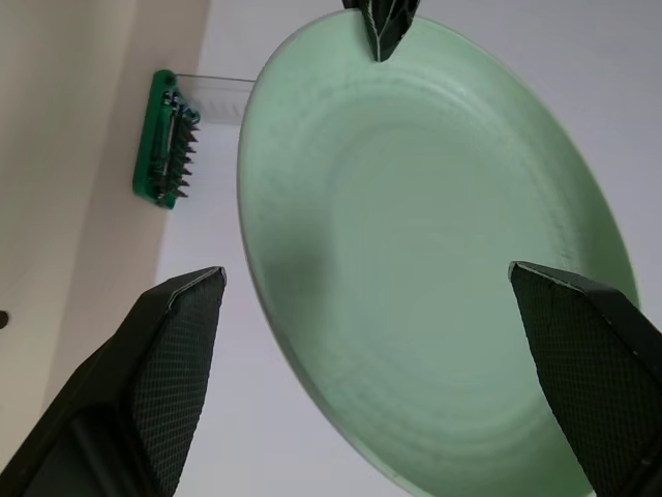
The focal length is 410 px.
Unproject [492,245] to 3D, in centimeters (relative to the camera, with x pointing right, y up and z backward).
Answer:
(8.0, 0.1, -19.2)

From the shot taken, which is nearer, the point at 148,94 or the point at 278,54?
the point at 278,54

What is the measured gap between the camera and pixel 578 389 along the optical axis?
74 millimetres

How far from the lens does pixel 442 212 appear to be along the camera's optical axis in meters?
0.18

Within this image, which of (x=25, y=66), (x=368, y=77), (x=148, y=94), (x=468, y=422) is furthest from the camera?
(x=148, y=94)

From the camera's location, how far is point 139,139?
1.493 ft

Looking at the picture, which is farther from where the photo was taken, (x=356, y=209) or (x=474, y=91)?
(x=474, y=91)

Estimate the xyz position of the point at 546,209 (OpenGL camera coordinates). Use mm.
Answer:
(117, 20, -211)

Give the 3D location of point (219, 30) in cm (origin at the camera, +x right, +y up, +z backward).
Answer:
(-15.6, 32.7, -61.1)

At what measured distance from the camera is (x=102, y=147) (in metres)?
0.38

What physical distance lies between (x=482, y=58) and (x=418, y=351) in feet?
0.52

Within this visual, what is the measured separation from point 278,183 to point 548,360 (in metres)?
0.10

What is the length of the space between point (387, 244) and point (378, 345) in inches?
1.51

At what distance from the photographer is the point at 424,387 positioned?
14.5cm

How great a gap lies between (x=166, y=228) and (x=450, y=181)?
1.513ft

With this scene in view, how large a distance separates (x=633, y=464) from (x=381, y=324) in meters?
0.09

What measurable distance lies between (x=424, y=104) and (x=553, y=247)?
98mm

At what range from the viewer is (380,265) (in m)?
0.15

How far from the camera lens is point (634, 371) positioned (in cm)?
6.1

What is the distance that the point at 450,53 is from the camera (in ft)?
0.67

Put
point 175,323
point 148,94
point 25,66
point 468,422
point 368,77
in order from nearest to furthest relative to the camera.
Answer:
point 175,323 → point 468,422 → point 368,77 → point 25,66 → point 148,94

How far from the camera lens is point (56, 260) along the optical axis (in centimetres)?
33.4

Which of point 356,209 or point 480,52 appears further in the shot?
point 480,52
